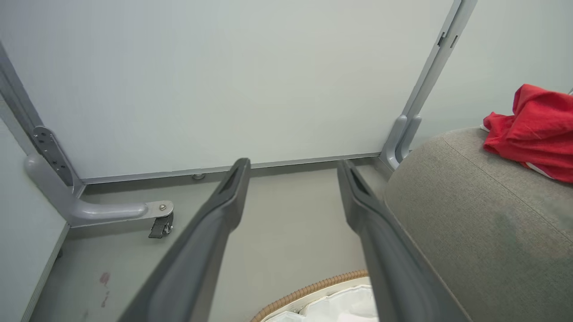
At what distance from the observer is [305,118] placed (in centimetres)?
62.1

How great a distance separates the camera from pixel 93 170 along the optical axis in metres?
0.524

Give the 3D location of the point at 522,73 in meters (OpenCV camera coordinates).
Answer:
(0.882, -0.300, 0.769)

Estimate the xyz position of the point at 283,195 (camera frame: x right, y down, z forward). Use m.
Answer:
(-0.012, 0.133, 0.688)

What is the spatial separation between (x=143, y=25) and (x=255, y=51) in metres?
0.212

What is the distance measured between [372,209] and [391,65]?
2.102 feet

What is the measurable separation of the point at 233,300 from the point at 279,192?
0.325m

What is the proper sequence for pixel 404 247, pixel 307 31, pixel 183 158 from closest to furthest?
pixel 404 247 < pixel 307 31 < pixel 183 158

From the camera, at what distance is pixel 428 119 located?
777 mm

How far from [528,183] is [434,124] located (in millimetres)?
521

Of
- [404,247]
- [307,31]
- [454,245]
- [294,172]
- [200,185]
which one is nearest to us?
[404,247]

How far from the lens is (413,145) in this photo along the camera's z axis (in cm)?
84.2

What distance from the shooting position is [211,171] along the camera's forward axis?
2.094ft

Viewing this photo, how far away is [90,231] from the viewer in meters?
0.509

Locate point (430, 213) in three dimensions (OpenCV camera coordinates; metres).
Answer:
(0.291, 0.124, 0.435)

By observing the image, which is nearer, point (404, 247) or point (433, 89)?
point (404, 247)

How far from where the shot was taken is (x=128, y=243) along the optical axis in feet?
1.658

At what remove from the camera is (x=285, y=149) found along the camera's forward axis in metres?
0.669

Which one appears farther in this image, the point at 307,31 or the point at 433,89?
the point at 433,89

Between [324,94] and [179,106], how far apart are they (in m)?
0.365

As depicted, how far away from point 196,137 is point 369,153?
0.587 metres

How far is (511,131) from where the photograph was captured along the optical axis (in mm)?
351
